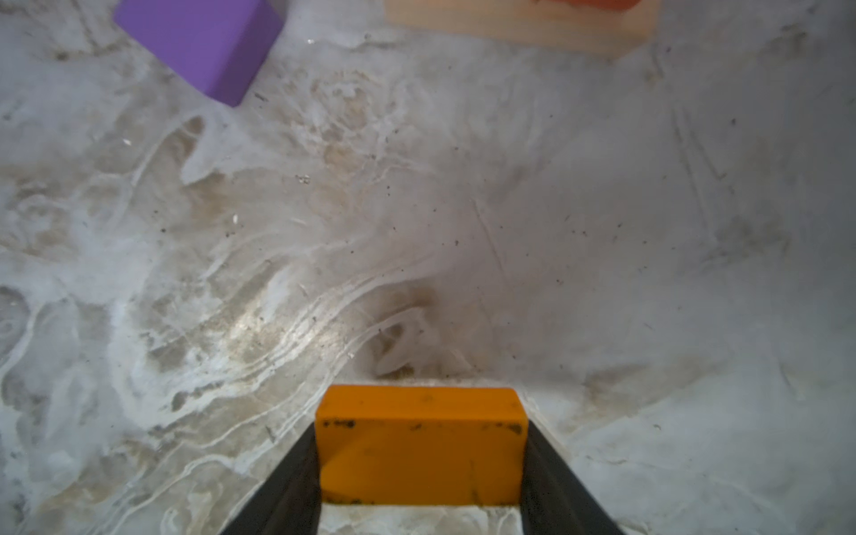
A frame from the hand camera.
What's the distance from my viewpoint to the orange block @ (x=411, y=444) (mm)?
80 mm.

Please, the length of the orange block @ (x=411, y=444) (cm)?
5.6 cm.

